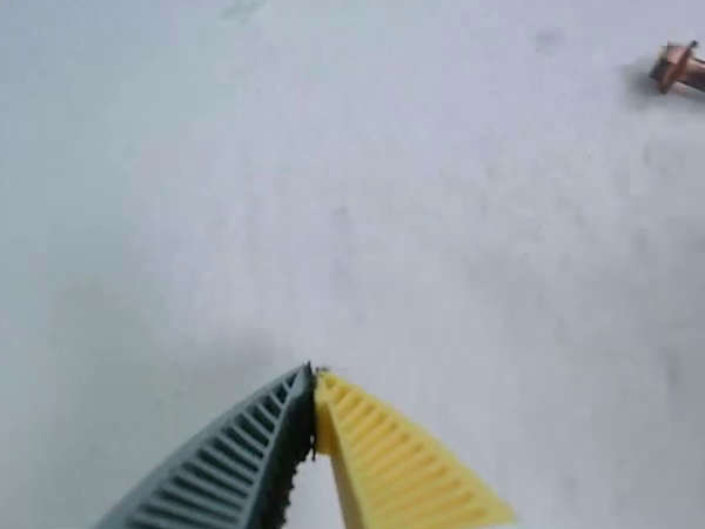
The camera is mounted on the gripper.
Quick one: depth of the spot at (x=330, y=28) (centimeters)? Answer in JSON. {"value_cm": 23.0}
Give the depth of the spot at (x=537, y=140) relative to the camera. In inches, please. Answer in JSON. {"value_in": 7.6}
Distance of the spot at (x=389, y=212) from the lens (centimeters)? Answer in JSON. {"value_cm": 18.9}
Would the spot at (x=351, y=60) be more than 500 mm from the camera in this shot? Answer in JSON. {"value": false}
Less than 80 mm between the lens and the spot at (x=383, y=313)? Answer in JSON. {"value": false}
